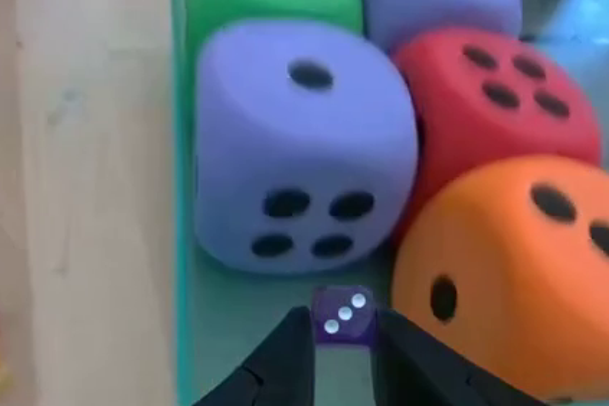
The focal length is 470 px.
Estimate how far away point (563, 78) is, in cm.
21.1
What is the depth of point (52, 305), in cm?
18.5
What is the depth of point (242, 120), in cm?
15.4
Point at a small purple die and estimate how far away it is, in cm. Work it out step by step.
Position in the image: (341, 303)
Edges: (311, 316), (375, 316)
Apparent span = 375 - 311 = 64 px
True span ~ 1.4 cm
Distance from the camera = focal length * true span / apparent span = 470 * 1.4 / 64 = 10.3 cm
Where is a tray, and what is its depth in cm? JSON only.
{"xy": [232, 304], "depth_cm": 20.3}
